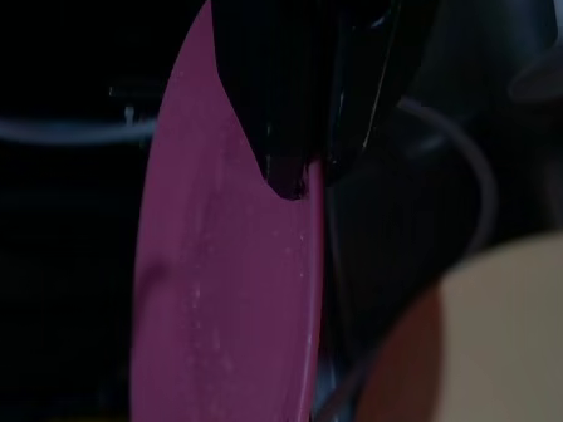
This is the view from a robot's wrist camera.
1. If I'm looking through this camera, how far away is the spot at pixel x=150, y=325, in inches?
10.1
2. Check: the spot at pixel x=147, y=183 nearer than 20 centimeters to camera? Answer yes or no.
No.
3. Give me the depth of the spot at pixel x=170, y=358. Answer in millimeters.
239
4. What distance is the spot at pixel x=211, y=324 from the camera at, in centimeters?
20.7
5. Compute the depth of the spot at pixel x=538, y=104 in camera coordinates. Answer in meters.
0.392
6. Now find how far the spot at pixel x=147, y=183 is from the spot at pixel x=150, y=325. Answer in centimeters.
7.5
